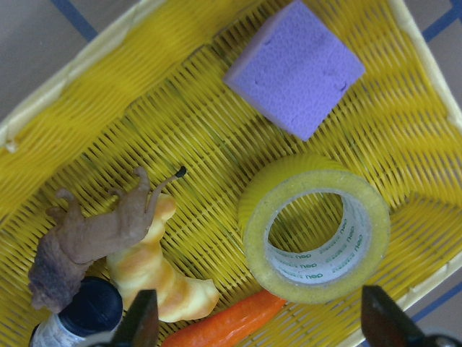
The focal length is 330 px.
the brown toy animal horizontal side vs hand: Left.
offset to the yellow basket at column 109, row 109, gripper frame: Left 98 mm / up 96 mm / forward 83 mm.
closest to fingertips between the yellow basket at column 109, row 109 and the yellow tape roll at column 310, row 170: The yellow tape roll.
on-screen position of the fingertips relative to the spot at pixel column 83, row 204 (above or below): Below.
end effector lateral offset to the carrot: Left 14 mm.
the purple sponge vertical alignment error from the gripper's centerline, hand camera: Up 115 mm.
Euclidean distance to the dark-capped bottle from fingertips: 144 mm.
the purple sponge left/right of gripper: Right.
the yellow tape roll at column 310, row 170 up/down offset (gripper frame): Up 54 mm.
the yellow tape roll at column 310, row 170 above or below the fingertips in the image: Above.
